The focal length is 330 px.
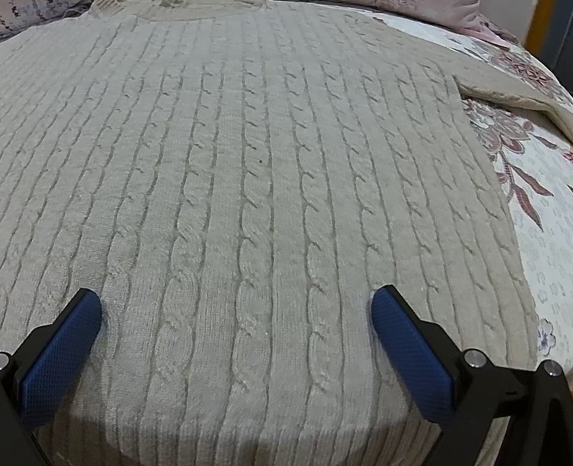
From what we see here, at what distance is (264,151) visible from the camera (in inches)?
6.52

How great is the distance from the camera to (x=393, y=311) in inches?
4.18

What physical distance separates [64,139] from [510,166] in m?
0.31

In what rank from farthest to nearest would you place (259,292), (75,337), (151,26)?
(151,26) → (259,292) → (75,337)

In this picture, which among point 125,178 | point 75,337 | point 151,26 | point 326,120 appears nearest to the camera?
point 75,337

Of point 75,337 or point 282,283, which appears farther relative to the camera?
point 282,283

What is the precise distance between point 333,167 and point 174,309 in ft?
0.33

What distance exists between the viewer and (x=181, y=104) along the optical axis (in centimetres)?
18.5

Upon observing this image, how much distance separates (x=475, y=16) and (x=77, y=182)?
610 mm

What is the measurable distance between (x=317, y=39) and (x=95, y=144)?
21.6 centimetres

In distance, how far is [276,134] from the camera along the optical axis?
0.17 meters

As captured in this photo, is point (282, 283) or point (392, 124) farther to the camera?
point (392, 124)

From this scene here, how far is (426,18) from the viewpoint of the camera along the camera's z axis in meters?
0.39

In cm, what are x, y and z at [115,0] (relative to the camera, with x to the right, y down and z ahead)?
(-20.1, -28.1, 27.9)

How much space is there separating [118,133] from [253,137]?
8.1cm

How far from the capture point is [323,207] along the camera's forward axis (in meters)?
0.15

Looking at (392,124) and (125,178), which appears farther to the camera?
(392,124)

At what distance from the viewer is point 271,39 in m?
0.25

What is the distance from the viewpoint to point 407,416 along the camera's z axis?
0.329ft

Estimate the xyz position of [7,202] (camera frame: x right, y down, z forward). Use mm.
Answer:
(-152, -13, 130)

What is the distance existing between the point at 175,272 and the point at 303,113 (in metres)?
0.12

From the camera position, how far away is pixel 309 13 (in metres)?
0.31

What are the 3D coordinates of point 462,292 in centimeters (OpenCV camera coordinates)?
(7.9, 2.8, 12.9)
